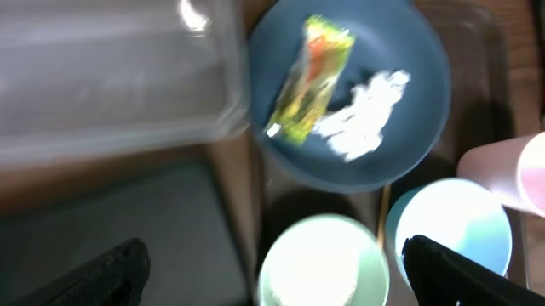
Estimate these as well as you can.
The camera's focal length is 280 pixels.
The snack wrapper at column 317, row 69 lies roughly 22.9 cm from the fingertips.
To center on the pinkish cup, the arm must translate right.
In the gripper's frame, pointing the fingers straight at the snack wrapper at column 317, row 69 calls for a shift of 4.4 cm right and 2.5 cm up.
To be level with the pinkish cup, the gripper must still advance 15.2 cm.
